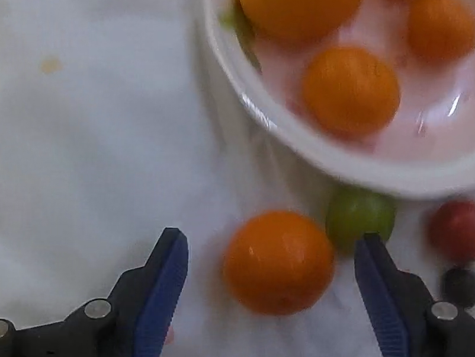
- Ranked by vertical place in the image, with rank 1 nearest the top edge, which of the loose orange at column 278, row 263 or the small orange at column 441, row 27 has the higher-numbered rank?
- the loose orange
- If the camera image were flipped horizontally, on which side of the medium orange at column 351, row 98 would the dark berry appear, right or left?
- left
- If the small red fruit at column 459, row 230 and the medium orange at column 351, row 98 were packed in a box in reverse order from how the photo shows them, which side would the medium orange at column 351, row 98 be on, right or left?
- right
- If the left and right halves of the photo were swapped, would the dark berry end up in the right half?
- no
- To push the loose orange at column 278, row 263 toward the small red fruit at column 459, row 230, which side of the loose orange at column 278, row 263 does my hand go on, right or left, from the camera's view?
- left
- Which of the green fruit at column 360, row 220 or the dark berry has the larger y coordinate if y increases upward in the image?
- the green fruit
